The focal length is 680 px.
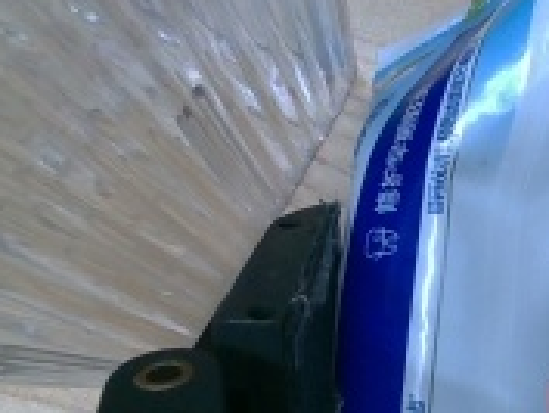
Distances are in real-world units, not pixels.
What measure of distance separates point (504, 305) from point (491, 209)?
0.044 feet

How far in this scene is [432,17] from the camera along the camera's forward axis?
14.5 cm

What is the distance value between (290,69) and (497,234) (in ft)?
0.15

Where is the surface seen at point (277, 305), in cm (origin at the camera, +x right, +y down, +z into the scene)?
(0.1, 1.1, 7.4)

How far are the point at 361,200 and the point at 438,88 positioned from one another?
0.03 m

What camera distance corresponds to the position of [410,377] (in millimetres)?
84

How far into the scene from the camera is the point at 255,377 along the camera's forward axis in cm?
7.2

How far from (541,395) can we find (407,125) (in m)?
0.04

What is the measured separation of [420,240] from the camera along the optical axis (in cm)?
9.0

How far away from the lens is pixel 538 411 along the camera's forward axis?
8.5 cm

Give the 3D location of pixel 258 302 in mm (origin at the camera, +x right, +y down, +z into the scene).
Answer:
(-1, 11, 75)

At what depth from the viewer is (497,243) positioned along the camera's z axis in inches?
3.51

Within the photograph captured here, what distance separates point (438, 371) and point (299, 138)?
58mm

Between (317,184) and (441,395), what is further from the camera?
(317,184)

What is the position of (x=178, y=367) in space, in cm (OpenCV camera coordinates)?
(-1.0, 1.7, 7.3)

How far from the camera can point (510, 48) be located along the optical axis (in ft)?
0.28

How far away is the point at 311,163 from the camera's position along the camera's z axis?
5.53 inches

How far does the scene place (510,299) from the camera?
0.09 m
